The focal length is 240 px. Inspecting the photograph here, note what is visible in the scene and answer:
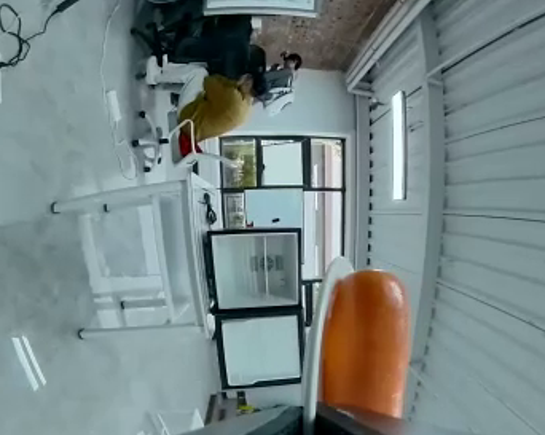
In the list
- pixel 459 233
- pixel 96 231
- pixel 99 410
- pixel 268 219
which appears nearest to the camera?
pixel 99 410

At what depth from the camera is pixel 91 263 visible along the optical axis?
1.35 metres

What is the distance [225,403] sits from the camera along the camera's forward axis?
10.367ft

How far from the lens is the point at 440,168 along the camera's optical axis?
2163mm

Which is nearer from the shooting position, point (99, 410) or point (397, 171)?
point (99, 410)

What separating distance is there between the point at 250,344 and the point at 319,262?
11.412 feet

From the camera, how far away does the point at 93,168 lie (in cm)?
151.1

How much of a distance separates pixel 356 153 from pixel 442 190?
2164 millimetres

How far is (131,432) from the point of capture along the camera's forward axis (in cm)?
115.1

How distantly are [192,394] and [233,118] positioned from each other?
3.05 meters

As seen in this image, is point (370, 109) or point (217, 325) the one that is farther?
point (370, 109)

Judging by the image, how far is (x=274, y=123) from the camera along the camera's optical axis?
4.21 metres

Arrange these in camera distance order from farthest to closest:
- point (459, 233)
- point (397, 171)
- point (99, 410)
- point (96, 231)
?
1. point (397, 171)
2. point (459, 233)
3. point (96, 231)
4. point (99, 410)

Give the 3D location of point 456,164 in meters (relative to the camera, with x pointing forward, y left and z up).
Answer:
(2.018, -1.738, 0.616)

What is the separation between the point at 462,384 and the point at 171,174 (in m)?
3.93

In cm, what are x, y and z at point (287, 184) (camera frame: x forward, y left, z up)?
(440.5, -26.3, 59.9)

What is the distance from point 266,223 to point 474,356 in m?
3.21

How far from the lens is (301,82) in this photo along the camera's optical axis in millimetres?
4173

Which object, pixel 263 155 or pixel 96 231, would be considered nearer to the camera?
pixel 96 231

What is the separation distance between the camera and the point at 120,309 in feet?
5.05

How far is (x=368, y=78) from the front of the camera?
12.852 ft

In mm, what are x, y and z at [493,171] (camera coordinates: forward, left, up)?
(1579, -1773, 510)

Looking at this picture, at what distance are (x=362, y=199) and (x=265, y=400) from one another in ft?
13.22
